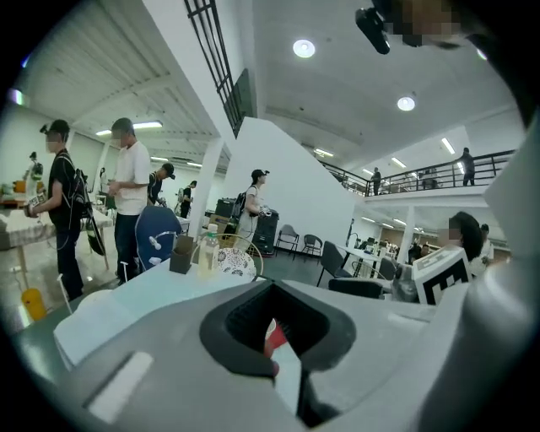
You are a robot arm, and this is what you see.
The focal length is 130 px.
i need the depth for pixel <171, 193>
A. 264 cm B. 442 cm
B

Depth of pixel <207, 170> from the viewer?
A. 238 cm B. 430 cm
A

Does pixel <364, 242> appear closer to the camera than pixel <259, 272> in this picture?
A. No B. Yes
A

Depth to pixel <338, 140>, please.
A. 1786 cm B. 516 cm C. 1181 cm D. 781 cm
B

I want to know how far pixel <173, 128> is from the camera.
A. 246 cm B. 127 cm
A

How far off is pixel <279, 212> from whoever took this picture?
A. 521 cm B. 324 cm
B

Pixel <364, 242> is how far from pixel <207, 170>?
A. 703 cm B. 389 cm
A

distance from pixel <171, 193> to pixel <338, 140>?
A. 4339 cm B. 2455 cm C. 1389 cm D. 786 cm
D

